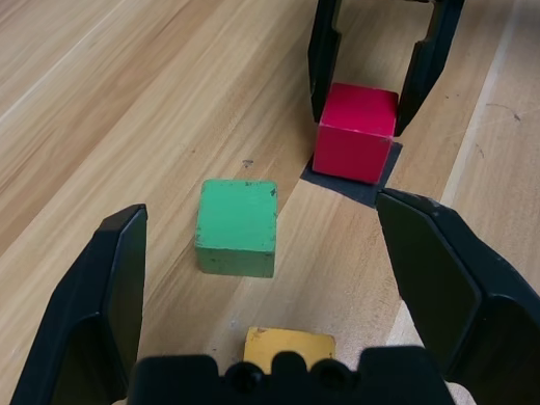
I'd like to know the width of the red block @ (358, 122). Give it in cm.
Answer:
3.9cm.
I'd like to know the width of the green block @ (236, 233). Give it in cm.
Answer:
4.0cm.
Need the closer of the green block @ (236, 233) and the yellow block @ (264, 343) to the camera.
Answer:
The yellow block.
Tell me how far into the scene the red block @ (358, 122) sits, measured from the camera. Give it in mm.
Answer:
226mm.
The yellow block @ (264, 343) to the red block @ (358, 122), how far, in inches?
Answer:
5.1in.
